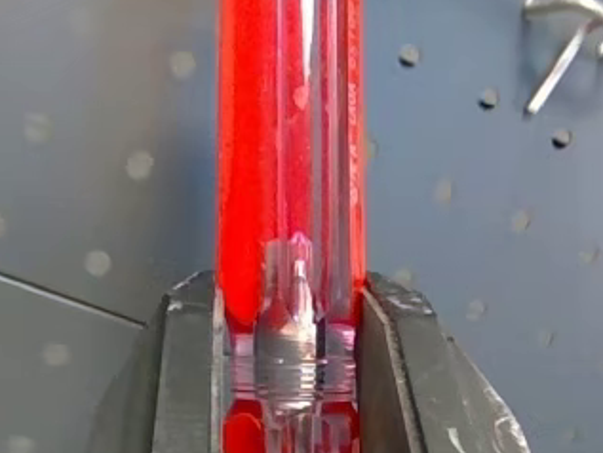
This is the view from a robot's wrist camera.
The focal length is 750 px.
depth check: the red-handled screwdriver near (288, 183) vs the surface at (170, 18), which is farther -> The surface at (170, 18).
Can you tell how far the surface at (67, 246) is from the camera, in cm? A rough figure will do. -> About 17cm.
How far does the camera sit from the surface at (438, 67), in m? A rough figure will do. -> About 0.19m.
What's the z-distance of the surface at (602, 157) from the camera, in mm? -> About 212mm.
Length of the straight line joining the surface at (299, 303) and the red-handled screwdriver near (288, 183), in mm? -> About 19mm.
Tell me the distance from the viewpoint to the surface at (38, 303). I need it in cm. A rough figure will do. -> About 17cm.
